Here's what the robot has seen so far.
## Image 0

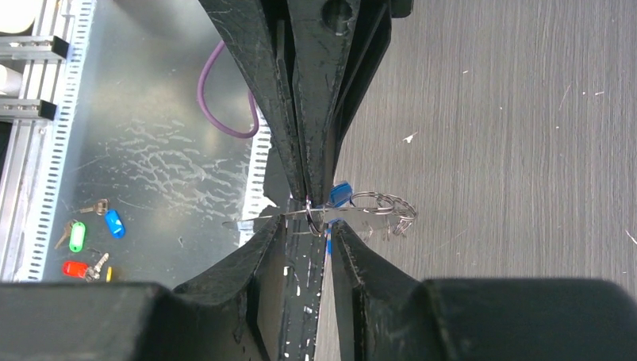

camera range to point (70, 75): 598 millimetres
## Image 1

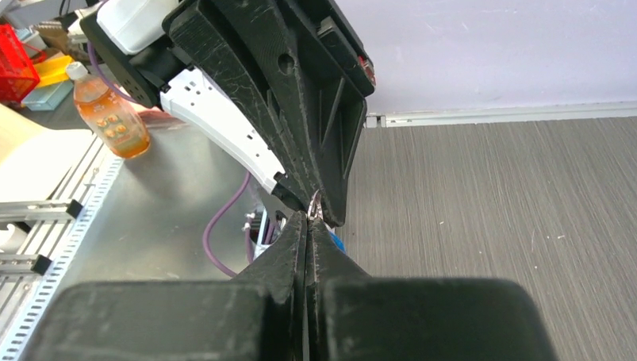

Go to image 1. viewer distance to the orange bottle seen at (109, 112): 637 millimetres
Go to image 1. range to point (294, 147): 165 millimetres
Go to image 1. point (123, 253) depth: 588 millimetres
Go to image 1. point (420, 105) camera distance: 755 millimetres
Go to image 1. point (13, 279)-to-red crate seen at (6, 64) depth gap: 1655 millimetres
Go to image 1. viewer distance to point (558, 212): 526 millimetres
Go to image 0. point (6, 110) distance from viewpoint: 587 millimetres
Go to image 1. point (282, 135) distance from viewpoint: 166 millimetres
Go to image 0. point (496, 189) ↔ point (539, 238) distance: 79 millimetres
